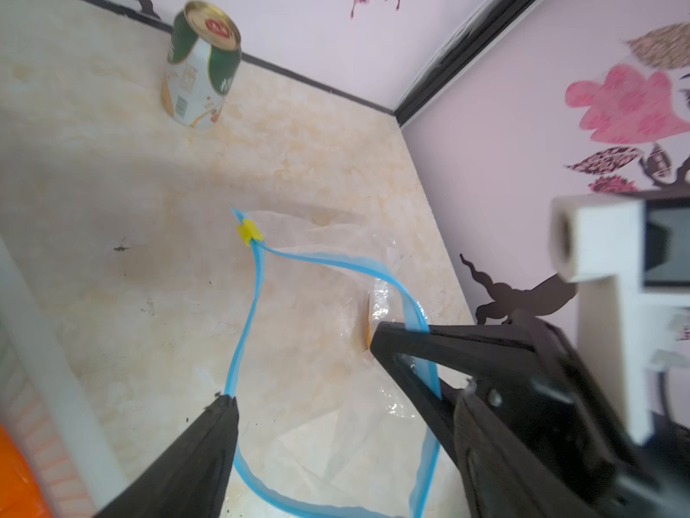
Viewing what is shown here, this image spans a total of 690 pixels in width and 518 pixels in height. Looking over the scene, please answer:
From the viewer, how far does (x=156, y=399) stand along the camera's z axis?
0.252m

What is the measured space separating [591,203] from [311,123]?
46.5cm

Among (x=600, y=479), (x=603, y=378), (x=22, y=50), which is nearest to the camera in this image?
(x=600, y=479)

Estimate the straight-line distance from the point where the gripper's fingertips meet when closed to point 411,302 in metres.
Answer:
0.076

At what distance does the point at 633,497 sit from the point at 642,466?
13mm

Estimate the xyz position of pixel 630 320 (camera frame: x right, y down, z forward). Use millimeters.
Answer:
(106, 21, 109)

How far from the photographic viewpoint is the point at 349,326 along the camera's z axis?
15.87 inches

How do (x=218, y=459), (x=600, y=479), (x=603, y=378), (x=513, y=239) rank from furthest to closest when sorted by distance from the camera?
(x=513, y=239) → (x=603, y=378) → (x=600, y=479) → (x=218, y=459)

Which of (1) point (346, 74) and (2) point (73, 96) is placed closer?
(2) point (73, 96)

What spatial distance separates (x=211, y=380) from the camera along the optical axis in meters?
0.282

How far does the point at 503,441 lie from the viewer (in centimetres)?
7.3

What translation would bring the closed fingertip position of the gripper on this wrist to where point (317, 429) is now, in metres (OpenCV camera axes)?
(-0.029, 0.130, 0.234)

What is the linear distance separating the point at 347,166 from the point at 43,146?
15.29 inches

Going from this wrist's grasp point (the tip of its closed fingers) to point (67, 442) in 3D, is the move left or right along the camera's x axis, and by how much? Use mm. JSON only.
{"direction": "left", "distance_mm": 133}

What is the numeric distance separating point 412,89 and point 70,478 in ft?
2.657

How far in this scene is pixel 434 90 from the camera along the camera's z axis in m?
0.680

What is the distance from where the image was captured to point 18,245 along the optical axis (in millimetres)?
228

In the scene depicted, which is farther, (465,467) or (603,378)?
(603,378)

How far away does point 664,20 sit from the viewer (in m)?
0.417

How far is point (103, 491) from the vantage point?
14.6 centimetres

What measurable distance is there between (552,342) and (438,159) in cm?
62.1

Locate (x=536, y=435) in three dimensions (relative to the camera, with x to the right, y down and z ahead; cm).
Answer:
(8.5, 7.3, 13.2)

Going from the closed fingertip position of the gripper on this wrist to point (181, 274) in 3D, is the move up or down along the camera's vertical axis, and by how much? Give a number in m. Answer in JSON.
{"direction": "up", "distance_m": 0.033}

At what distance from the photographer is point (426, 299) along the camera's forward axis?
0.531 m

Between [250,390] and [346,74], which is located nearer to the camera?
[250,390]

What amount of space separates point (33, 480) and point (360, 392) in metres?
0.293

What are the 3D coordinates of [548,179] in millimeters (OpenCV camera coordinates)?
(384, -141, 542)
